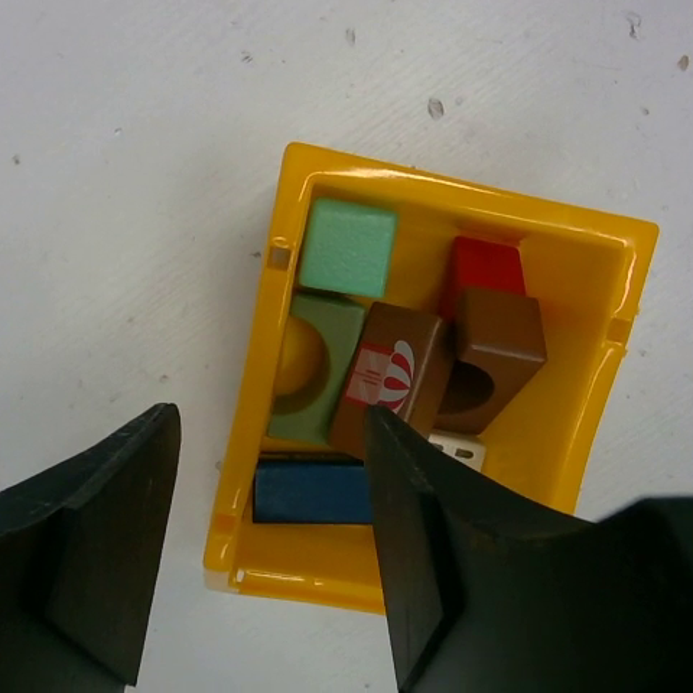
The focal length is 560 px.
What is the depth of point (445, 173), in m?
0.249
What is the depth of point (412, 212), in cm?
19.2
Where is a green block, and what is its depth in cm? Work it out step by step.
Pixel: (350, 237)
Edge pixels: (340, 291), (355, 204)
Size in the image = sqrt((355 - 340)^2 + (291 - 204)^2) = 88 px
Real size ≈ 2.9 cm
Depth = focal length * real size / size in the image = 560 * 2.9 / 88 = 18.5 cm
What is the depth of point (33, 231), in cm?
24.5
